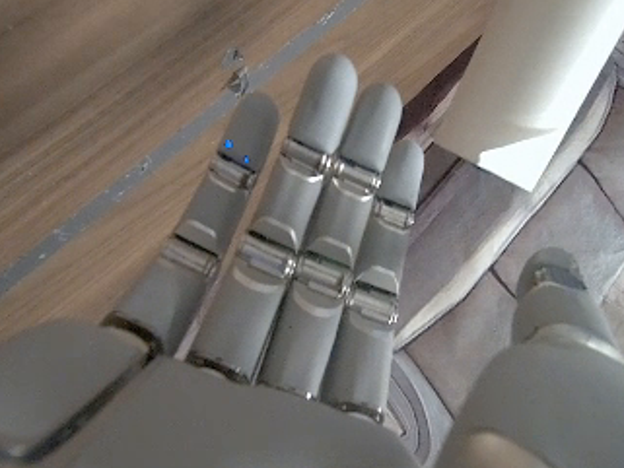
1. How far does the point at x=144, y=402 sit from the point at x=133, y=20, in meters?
0.197 m.
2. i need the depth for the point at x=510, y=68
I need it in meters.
0.181 m.
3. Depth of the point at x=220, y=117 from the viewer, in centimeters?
32.0 cm.
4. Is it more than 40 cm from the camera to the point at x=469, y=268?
Yes.
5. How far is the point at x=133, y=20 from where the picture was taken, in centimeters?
21.7 cm.
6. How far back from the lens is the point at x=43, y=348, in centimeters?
7.0 cm.
